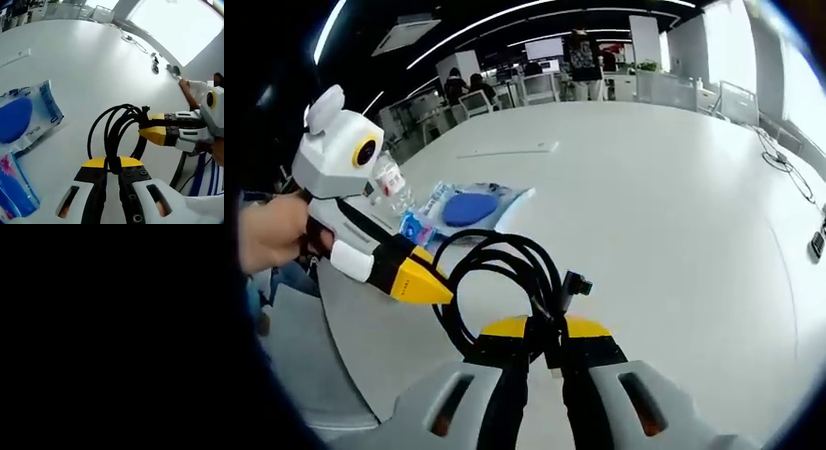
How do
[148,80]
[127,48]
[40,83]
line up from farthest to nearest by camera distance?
[127,48] > [148,80] > [40,83]

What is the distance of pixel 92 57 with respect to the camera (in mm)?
304

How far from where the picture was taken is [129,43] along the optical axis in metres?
0.643

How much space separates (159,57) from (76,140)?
4.029ft

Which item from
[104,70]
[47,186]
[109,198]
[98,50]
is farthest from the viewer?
[98,50]

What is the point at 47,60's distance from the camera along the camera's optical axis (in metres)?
0.211

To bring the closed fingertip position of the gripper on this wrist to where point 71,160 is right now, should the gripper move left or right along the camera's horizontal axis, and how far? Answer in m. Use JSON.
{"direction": "left", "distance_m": 0.062}

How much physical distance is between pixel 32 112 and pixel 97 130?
0.424ft

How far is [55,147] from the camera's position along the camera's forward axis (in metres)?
0.138

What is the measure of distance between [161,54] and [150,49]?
82.6cm

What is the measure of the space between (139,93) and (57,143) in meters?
0.279

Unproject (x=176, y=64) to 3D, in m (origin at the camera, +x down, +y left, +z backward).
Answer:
(-0.914, -1.239, -1.442)

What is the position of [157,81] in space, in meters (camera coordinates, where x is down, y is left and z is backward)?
(-0.165, -0.246, -0.474)

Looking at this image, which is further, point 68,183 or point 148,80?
point 148,80

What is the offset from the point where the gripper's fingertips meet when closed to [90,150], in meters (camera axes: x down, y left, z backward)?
(0.010, 0.031, -0.033)

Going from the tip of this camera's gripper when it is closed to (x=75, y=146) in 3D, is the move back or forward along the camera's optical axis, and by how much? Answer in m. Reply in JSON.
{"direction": "forward", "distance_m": 0.032}

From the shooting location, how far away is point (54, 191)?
0.324ft

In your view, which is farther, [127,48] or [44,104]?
[127,48]

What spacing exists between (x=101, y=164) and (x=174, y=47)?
7.207ft

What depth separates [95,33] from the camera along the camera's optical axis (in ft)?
1.527

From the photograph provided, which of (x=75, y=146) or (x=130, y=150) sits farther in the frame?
(x=130, y=150)

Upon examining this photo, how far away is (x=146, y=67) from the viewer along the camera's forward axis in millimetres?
493

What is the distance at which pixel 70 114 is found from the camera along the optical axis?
0.178 meters

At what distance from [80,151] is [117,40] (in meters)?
0.678

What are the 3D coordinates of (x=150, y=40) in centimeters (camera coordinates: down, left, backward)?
(-147.7, -80.7, -152.9)

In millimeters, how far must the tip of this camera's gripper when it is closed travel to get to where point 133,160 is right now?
42

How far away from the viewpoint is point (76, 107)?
0.191 metres
